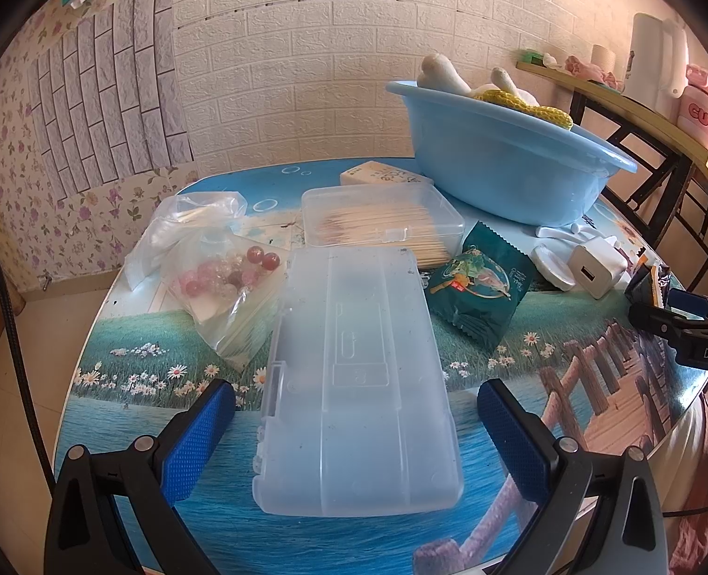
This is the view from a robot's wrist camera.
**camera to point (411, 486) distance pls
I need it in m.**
0.062 m

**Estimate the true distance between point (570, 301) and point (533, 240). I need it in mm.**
67 mm

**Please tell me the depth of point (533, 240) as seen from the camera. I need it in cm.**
19.7 cm

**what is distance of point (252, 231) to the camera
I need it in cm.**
20.0 cm

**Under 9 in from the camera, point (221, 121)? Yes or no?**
no

